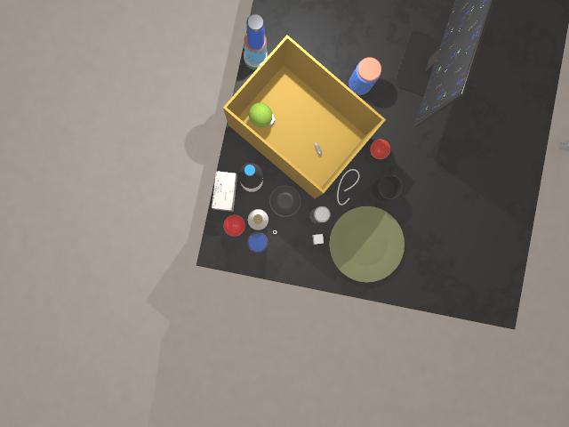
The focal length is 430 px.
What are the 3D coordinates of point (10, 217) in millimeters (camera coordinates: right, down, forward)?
(-1461, 21, 2313)

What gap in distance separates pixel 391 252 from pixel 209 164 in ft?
4.029

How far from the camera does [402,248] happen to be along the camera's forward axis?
1532 millimetres

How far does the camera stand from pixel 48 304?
2305 mm

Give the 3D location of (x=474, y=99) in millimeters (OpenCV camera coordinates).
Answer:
(693, -417, 1585)

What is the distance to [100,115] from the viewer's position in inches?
92.96

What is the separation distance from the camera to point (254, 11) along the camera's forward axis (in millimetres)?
1554

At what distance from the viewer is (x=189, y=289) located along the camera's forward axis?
7.704 feet

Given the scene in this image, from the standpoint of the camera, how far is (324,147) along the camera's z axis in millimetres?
1544

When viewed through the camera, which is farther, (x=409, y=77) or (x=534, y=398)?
(x=534, y=398)

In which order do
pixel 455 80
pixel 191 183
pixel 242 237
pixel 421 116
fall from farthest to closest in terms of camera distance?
pixel 191 183 > pixel 242 237 > pixel 421 116 > pixel 455 80

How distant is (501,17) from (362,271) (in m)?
1.072

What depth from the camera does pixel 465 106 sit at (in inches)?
62.27

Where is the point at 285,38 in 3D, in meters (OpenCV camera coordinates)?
(0.004, -0.536, 1.332)

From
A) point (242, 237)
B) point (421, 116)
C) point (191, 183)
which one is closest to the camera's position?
point (421, 116)

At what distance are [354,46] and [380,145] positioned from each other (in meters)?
0.384

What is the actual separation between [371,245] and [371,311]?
0.975 metres

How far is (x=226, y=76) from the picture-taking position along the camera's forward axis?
2.407 meters

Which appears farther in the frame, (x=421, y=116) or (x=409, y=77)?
(x=409, y=77)

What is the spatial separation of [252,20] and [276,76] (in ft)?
0.967

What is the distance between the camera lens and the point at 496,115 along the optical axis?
158.7 cm

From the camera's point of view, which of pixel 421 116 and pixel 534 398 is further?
pixel 534 398

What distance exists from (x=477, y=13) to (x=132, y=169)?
5.978ft
